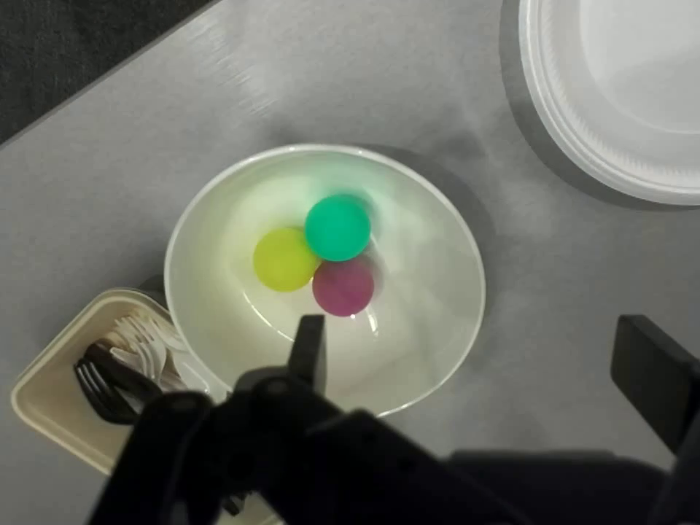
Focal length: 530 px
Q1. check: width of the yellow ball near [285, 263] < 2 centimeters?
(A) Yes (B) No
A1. (B) No

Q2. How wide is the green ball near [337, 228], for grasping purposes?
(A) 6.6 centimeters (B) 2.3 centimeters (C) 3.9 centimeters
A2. (C) 3.9 centimeters

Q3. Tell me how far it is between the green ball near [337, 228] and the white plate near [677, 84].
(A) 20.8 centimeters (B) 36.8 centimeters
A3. (A) 20.8 centimeters

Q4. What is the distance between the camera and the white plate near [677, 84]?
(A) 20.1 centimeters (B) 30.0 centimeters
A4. (B) 30.0 centimeters

